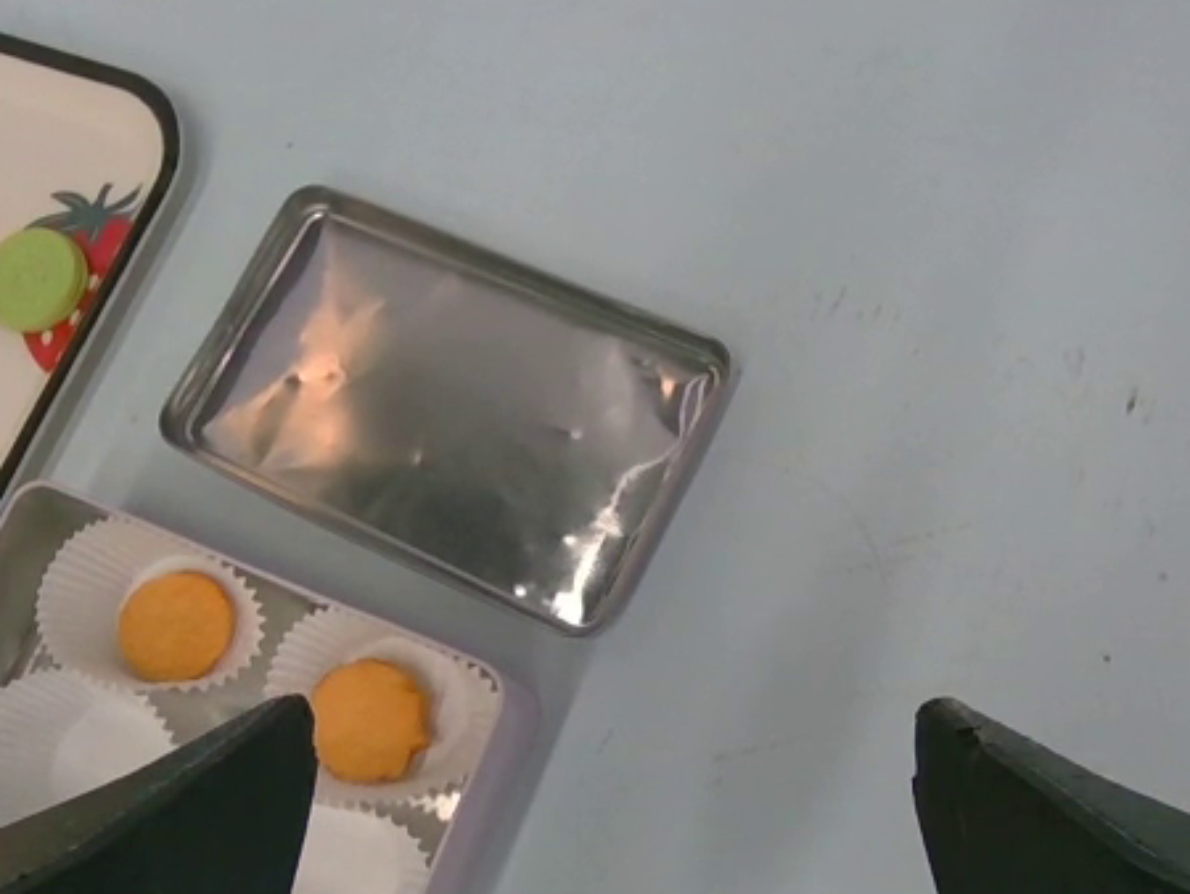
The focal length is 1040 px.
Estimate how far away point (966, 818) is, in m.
0.127
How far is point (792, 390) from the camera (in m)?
0.366
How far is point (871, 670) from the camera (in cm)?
34.1
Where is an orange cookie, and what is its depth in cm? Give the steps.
Position in the image: (368, 702)
Endpoints: (367, 659), (375, 781)
Apparent span = √((375 − 367)² + (781 − 659)²) = 122 px
Actual span ≈ 4.0 cm
Distance = focal length × actual span / apparent span = 1040 × 4.0 / 122 = 34.1 cm
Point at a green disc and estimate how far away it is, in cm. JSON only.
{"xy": [33, 284], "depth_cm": 41.2}
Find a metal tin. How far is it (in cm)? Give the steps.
Position in the image: (466, 411)
Endpoints: (382, 547), (510, 262)
Apparent span = √((510 − 382)² + (547 − 262)²) = 312 px
Actual span ≈ 11.8 cm
Distance = focal length × actual span / apparent span = 1040 × 11.8 / 312 = 39.3 cm
